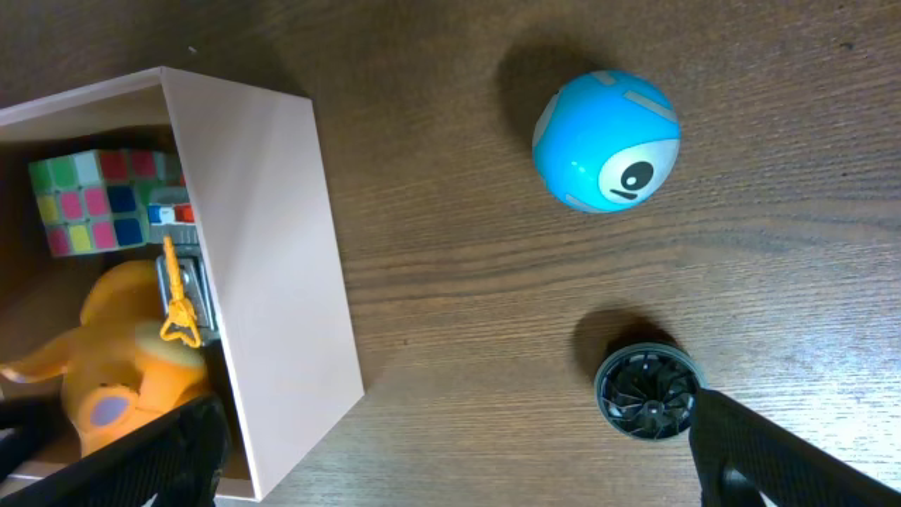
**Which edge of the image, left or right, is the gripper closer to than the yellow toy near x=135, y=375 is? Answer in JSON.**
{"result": "right"}

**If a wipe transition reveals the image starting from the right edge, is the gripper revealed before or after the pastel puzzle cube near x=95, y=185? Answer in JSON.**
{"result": "before"}

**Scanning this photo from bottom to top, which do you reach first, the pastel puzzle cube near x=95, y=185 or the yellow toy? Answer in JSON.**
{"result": "the yellow toy"}

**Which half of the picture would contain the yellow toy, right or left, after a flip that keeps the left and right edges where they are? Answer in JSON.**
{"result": "left"}

